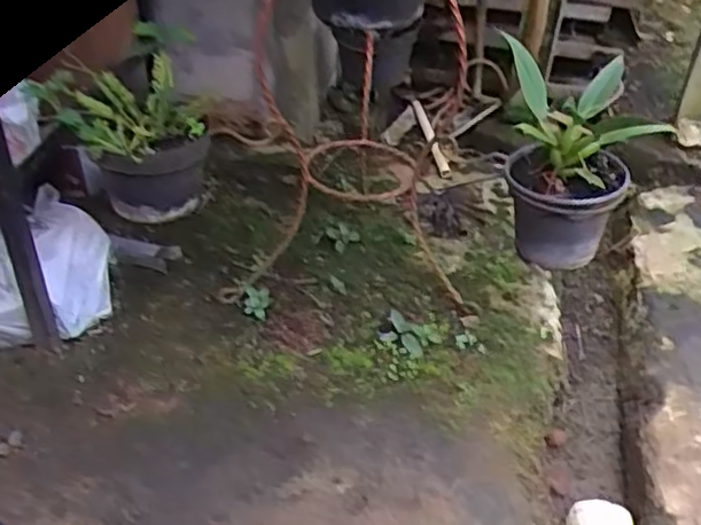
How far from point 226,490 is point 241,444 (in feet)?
0.23

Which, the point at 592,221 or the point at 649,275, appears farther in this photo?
the point at 649,275

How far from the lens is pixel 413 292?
1.32m

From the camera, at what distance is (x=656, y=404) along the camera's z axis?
3.869 ft

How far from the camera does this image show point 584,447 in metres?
1.19

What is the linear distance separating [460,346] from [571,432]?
8.85 inches

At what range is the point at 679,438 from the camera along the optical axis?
1.10 meters

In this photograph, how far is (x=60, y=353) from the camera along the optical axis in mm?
1178

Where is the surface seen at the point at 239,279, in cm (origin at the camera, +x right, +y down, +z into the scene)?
(-19.4, 2.9, 132.3)

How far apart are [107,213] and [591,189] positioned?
860 mm

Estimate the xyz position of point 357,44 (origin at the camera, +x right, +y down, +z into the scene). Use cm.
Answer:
(1.2, -38.8, 135.4)

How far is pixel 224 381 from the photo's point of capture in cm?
116.0

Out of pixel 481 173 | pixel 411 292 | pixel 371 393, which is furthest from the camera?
pixel 481 173

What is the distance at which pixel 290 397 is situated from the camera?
3.765 ft

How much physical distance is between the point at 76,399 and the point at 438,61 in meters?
1.10

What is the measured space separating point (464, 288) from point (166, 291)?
1.724 ft

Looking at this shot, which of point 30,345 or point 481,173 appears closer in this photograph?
point 30,345

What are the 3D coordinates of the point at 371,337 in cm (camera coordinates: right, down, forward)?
(3.4, 12.2, 123.8)

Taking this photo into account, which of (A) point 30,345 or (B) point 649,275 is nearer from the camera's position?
(A) point 30,345

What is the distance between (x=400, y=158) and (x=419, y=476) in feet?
2.67

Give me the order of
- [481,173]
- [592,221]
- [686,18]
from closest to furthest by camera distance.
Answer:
[592,221], [481,173], [686,18]

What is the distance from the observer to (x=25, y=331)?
1.15m

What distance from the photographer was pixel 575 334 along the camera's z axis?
1384 millimetres
